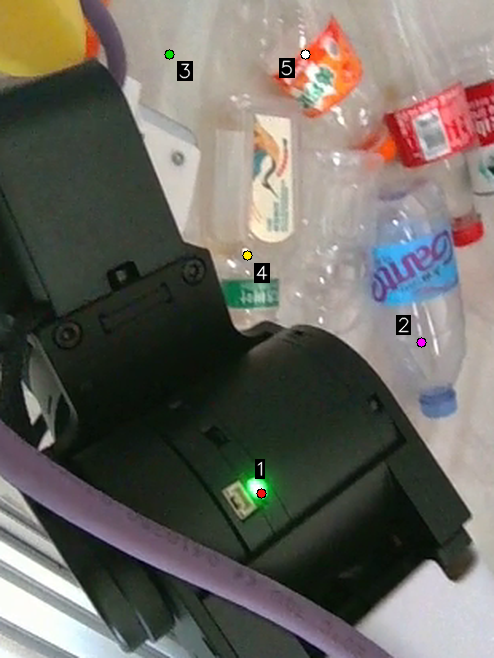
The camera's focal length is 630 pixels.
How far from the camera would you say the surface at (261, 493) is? 12.9 centimeters, roughly.
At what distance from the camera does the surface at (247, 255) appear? Approximately 41.4 centimeters.
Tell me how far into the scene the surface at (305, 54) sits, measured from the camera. The depth is 41.5 centimeters.
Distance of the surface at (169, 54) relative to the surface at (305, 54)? Roughly 8.8 centimeters.
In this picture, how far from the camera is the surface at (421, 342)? I'd say 50.1 centimeters.
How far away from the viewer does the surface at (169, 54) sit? Close to 42.4 centimeters.
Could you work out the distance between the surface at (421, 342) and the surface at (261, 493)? Looks like 39.7 centimeters.
